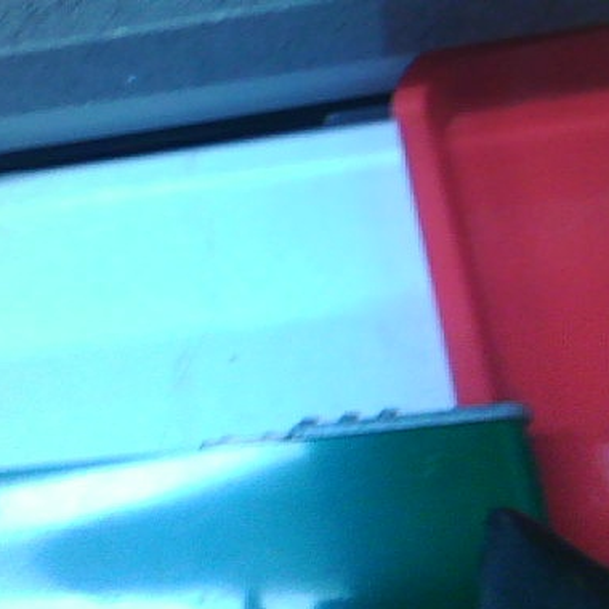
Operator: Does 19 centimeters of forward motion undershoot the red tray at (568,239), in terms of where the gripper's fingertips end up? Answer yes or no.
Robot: Yes.
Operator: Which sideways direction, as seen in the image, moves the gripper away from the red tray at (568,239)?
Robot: Left.
